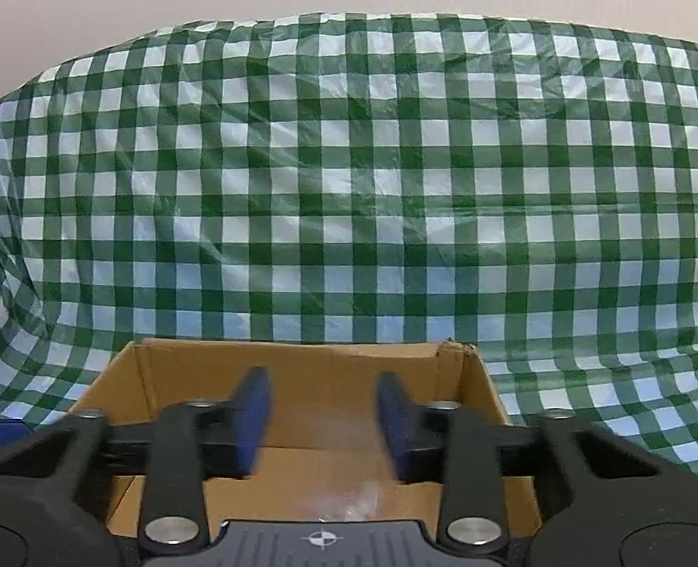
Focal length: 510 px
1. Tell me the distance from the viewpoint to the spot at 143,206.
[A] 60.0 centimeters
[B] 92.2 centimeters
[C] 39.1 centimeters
[A] 60.0 centimeters
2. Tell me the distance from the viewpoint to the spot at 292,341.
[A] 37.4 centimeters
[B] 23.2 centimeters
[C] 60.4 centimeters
[C] 60.4 centimeters
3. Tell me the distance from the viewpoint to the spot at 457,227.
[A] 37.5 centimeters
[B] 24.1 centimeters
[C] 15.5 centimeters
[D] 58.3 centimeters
[D] 58.3 centimeters
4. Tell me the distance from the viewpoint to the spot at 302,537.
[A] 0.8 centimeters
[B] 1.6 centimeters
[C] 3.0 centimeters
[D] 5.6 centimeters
[D] 5.6 centimeters
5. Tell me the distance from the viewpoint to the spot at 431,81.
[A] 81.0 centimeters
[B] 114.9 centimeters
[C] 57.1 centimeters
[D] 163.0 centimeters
[C] 57.1 centimeters
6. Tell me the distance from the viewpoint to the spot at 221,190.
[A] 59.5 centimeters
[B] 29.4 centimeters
[A] 59.5 centimeters
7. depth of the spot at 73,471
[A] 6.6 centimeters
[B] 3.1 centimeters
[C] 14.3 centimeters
[A] 6.6 centimeters
